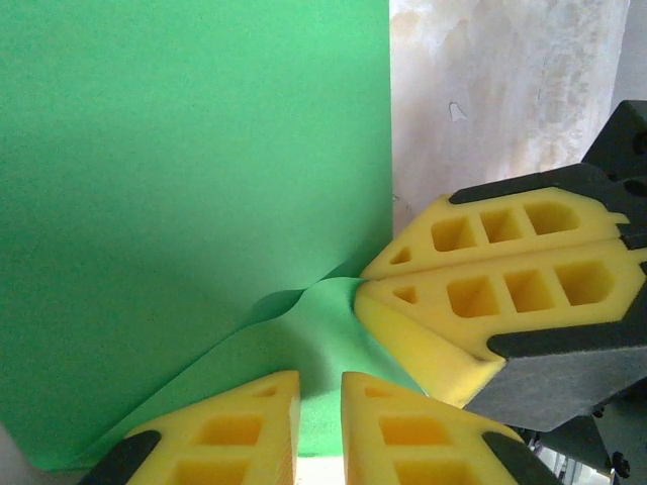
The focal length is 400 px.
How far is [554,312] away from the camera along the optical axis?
84mm

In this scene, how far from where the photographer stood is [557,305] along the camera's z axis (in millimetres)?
85

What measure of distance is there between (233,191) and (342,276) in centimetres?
4.4

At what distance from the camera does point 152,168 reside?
63 millimetres

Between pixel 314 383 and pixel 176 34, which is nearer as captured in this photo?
pixel 176 34

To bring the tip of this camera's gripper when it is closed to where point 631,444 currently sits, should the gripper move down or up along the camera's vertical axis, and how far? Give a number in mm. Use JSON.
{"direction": "down", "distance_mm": 21}

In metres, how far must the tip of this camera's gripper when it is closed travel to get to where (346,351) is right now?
0.014

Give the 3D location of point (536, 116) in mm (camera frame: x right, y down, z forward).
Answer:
(126, -74, 225)

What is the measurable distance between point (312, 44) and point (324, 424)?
9.2cm

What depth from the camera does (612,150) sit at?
0.119 m

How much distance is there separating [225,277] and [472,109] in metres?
0.125

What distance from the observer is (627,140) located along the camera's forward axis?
0.372 feet

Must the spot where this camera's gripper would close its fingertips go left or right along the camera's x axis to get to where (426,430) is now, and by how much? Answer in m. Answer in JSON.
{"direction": "right", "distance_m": 0.019}

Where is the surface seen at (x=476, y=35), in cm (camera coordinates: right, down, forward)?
(5.9, -7.8, 14.6)

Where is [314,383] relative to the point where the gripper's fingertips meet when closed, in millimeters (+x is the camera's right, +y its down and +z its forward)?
(-1, 0, 5)

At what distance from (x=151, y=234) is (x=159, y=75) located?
0.025 metres

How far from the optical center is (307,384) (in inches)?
3.84

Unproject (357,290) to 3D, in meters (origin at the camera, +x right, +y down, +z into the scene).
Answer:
(0.011, 0.012, 0.107)

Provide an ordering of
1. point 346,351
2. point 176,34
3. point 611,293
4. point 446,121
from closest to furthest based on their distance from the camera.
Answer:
1. point 176,34
2. point 611,293
3. point 346,351
4. point 446,121

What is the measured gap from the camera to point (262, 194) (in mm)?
82

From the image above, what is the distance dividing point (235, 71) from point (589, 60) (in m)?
0.356

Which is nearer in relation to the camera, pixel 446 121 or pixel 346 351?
pixel 346 351

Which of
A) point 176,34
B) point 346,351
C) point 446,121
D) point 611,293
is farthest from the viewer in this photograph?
point 446,121

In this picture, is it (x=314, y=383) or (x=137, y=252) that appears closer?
(x=137, y=252)

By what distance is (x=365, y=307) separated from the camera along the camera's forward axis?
104 millimetres

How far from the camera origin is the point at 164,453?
0.058 meters

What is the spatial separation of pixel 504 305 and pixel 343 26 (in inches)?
2.89
